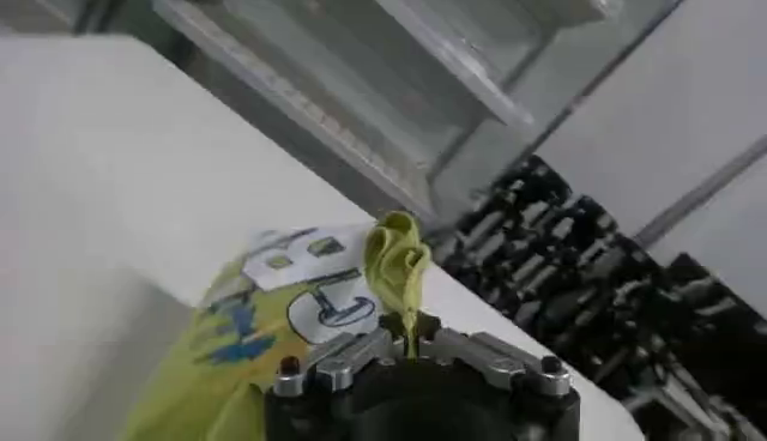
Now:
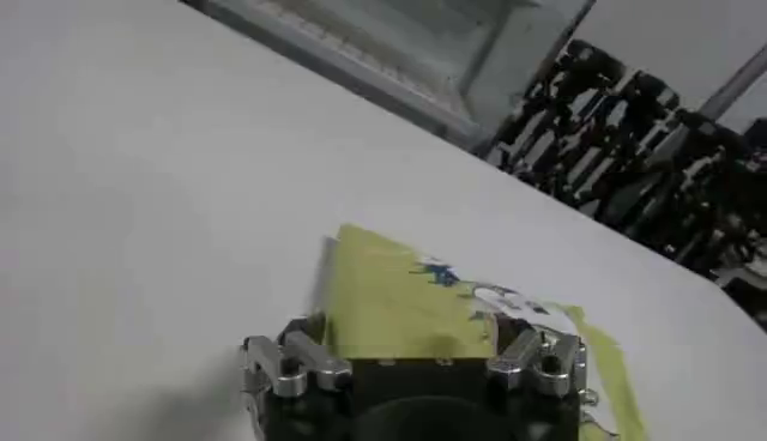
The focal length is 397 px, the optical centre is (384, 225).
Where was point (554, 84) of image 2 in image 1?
[511, 190]
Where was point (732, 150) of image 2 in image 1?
[657, 279]
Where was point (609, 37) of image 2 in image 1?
[565, 157]
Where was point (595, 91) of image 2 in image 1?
[545, 205]
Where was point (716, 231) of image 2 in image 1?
[639, 349]
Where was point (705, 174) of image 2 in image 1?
[633, 295]
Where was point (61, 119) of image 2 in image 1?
[13, 177]
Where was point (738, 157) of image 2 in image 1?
[661, 287]
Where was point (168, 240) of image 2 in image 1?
[84, 319]
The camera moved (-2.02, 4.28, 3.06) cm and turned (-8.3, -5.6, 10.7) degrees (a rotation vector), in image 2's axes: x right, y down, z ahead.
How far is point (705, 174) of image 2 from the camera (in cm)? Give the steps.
Match in image 1: (633, 295)
Lens distortion: small
Without the rotation = (633, 295) rotated by (8.3, 5.6, -10.7) degrees = (693, 186)
Disparity in x = 693 - 705 = -12 px
Pixels from centre = 693 - 384 = 309 px
Depth = (focal length · move right - pixels from centre · move ahead) / disparity = (397 · (-2.02) - 309 · 3.06) / (-12) = (-801.94 - 945.54) / (-12) = -1747.48 / (-12) = 145.6 cm
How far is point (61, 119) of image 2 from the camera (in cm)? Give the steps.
Match in image 1: (13, 177)
Lens distortion: small
Without the rotation = (13, 177) rotated by (8.3, 5.6, -10.7) degrees = (68, 187)
Disparity in y = 187 - 119 = 68 px
Pixels from centre = 187 - 225 = -38 px
Depth = (focal length · move down - pixels from centre · move ahead) / disparity = (397 · 4.28 - (-38) · 3.06) / 68 = (1699.16 - (-116.28)) / 68 = 1815.44 / 68 = 26.7 cm
